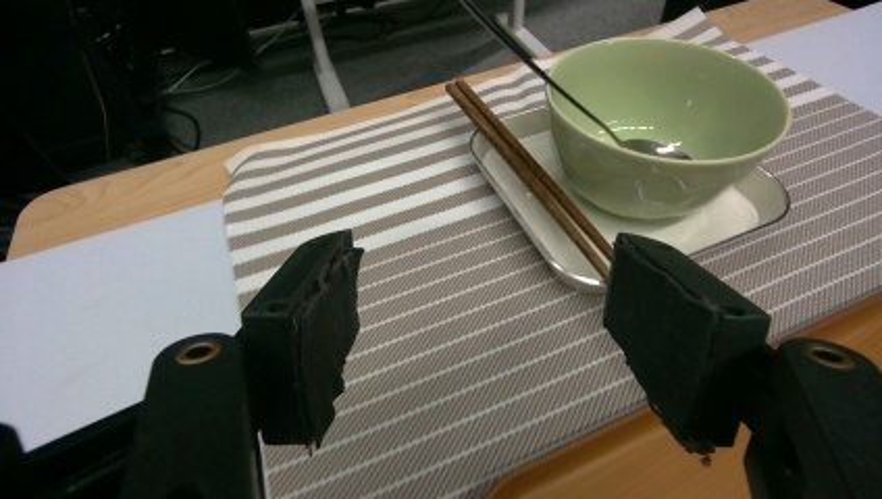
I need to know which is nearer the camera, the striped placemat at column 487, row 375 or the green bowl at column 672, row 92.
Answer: the striped placemat
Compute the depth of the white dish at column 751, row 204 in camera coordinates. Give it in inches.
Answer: 10.5 in
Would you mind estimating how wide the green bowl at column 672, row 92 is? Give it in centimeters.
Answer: 11.2 cm
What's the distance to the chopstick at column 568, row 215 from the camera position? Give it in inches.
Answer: 9.7 in
